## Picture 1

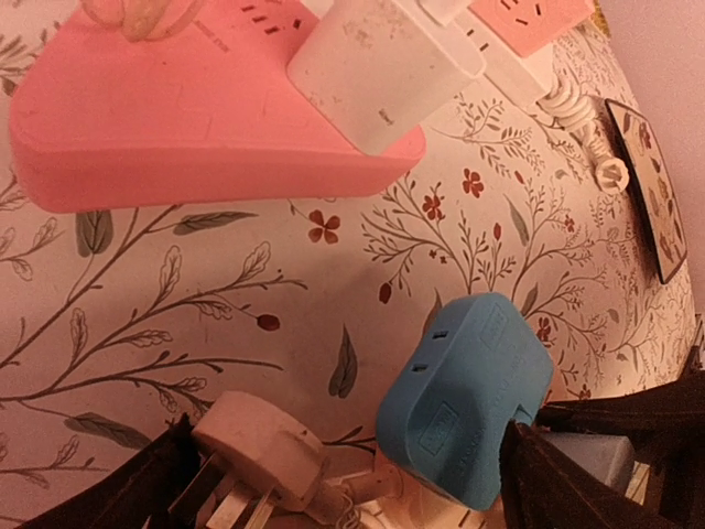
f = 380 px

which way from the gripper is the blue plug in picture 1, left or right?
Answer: right
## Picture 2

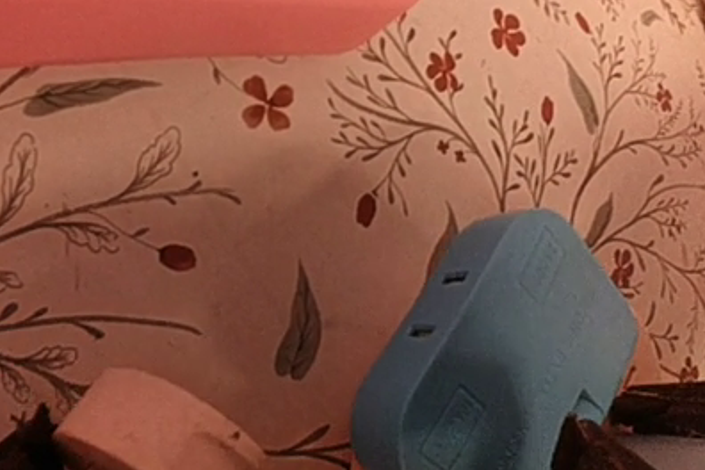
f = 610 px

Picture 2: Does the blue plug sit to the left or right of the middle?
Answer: right
